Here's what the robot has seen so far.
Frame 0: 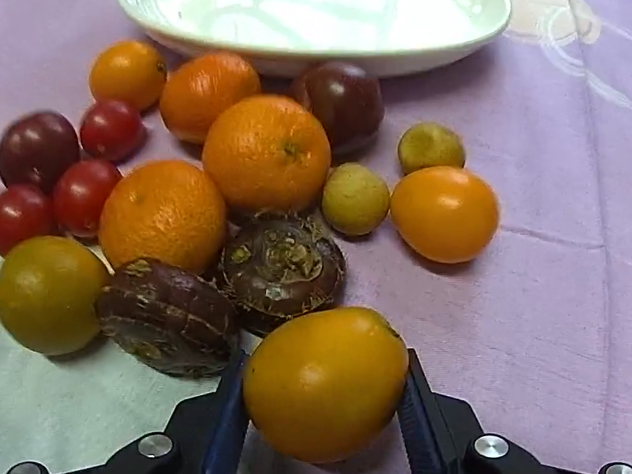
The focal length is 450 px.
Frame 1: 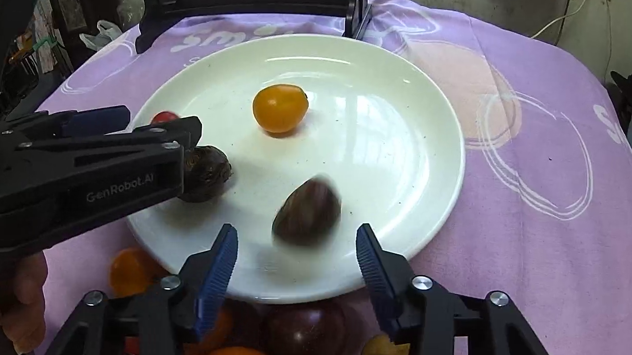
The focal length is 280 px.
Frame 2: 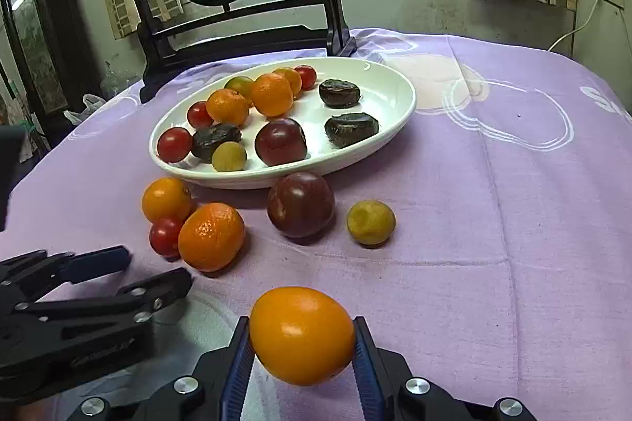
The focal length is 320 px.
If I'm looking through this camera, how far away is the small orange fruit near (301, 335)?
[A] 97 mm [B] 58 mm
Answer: A
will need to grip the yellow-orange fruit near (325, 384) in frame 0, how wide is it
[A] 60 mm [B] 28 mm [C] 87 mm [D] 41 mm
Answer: D
